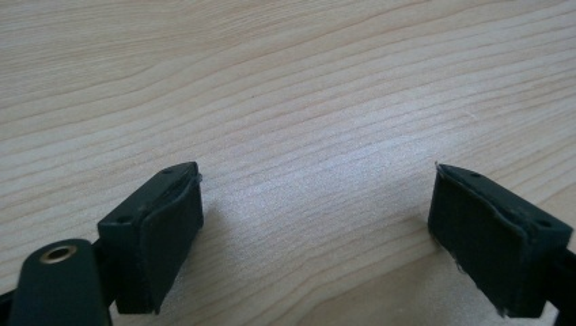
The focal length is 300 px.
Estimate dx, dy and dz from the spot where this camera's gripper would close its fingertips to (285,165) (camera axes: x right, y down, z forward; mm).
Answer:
(-11, -6, 2)

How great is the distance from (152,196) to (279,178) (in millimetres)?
52

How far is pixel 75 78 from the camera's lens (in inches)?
5.26

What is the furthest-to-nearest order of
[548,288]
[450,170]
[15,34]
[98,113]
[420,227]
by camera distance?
1. [15,34]
2. [98,113]
3. [420,227]
4. [450,170]
5. [548,288]

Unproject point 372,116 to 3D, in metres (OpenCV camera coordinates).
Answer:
(0.037, -0.020, 0.125)

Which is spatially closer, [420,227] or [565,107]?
[420,227]

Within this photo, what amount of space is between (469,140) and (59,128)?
17.0cm

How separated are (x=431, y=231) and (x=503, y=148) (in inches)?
2.02

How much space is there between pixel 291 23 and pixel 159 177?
11.1 centimetres

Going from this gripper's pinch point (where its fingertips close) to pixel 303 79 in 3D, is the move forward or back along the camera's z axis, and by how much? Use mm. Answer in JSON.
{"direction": "forward", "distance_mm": 22}

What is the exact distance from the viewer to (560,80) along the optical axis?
0.136 m

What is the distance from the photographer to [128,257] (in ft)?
0.198

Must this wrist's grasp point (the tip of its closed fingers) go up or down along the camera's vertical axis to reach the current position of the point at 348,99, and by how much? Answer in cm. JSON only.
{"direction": "up", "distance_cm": 3.4}

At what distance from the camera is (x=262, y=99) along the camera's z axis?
12.9 centimetres

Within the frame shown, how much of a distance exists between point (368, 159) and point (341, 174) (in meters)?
0.013

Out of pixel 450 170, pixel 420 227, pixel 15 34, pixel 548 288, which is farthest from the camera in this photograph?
pixel 15 34

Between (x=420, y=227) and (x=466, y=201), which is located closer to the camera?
(x=466, y=201)

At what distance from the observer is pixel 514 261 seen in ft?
0.200

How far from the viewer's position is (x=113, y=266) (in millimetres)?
61

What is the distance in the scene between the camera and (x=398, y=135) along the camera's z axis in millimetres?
121

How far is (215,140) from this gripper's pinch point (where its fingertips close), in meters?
0.043

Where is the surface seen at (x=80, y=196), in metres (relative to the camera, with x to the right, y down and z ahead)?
(-0.076, 0.012, 0.108)

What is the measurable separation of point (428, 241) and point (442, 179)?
0.030 m

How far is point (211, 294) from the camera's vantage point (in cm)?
9.4

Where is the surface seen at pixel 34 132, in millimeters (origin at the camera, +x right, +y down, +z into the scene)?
(-104, -12, 120)

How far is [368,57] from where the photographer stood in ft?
0.464

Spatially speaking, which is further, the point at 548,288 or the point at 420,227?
the point at 420,227
